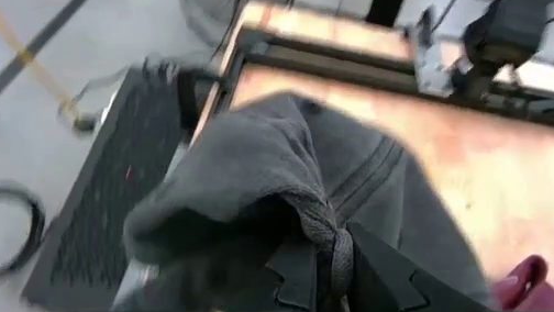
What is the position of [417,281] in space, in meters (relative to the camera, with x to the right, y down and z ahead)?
(0.027, 0.024, 0.066)

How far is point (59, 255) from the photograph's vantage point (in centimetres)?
59.9

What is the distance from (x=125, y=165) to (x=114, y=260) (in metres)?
0.19

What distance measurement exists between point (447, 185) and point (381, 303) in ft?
1.48

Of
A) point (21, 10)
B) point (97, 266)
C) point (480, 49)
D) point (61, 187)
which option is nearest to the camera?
point (480, 49)

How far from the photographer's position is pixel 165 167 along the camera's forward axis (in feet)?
2.34

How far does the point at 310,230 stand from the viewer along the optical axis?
0.10 metres

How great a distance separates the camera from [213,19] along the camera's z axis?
185.0 cm

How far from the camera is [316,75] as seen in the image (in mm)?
569

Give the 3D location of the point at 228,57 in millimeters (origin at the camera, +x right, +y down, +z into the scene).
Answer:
(-71, -144, 534)

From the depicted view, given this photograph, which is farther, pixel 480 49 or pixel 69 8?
pixel 69 8

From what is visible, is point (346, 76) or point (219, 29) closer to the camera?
point (346, 76)

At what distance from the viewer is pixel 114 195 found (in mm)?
667

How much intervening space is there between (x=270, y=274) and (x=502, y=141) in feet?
1.90

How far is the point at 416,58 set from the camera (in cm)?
60.2

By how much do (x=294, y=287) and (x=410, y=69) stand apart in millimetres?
592

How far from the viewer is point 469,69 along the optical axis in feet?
1.76

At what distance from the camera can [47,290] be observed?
57.0 centimetres

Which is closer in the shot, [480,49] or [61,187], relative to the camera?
[480,49]

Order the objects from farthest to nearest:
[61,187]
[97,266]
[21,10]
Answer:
[21,10]
[61,187]
[97,266]

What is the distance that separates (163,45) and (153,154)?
1.28 m

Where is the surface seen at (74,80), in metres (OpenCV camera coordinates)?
(-0.894, -0.331, 1.623)

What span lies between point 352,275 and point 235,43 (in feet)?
1.70
